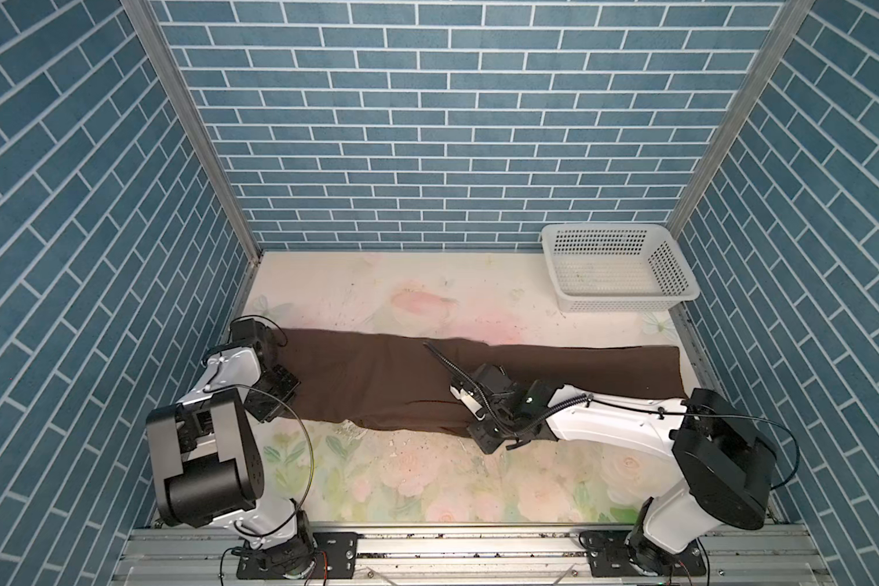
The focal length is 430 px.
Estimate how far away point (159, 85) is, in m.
0.861
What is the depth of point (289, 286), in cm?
116.2
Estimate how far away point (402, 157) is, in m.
1.034
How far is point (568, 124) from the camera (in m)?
0.966
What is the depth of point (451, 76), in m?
0.887
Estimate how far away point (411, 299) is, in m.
1.133
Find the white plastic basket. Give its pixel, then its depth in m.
(613, 267), 1.202 m
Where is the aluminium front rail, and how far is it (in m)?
(495, 560), 0.761 m
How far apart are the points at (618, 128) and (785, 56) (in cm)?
31.4
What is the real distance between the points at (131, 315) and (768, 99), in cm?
131.2
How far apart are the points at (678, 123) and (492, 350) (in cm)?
66.9
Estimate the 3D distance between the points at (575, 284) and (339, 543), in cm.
82.4
